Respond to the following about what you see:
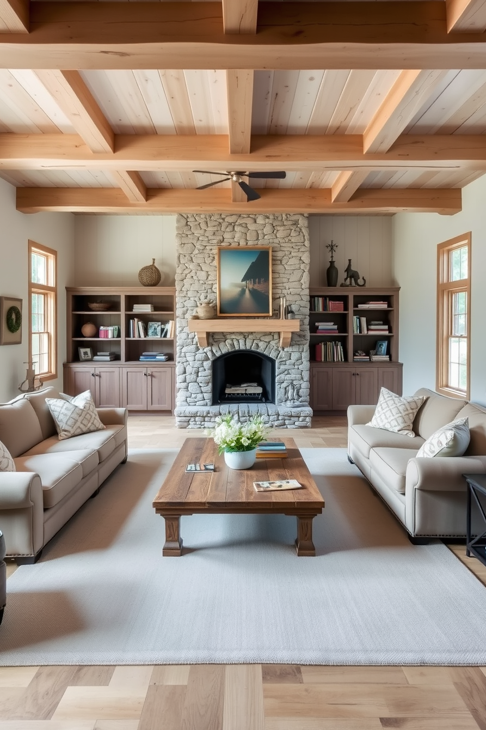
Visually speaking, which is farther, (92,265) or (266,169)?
(92,265)

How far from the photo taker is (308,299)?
7.11 metres

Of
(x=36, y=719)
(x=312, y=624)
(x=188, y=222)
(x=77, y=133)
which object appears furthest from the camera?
(x=188, y=222)

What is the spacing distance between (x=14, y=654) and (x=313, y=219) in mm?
6939

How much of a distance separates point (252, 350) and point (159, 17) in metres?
5.01

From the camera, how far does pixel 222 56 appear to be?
98.1 inches

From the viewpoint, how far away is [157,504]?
2988mm

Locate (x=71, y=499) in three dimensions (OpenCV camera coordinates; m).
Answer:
(-1.20, 0.94, 3.48)

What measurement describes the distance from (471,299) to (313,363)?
2.76m

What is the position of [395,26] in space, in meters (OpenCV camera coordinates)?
(0.76, -1.68, 2.41)

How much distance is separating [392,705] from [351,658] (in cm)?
26

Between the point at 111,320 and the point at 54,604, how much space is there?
5852mm

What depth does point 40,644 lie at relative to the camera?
222 cm

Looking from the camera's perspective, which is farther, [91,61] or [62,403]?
[62,403]

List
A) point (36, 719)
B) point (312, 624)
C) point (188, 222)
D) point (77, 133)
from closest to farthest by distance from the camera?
point (36, 719) → point (312, 624) → point (77, 133) → point (188, 222)

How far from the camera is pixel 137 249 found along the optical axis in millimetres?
7791

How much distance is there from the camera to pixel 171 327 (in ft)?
24.9

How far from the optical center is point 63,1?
2.41 m

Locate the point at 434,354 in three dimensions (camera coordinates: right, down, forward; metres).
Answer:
(2.44, -0.13, 6.31)

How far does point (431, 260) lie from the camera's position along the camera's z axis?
6341mm

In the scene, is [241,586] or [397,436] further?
[397,436]

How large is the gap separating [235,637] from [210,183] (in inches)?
139

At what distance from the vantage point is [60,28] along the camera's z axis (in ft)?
7.88
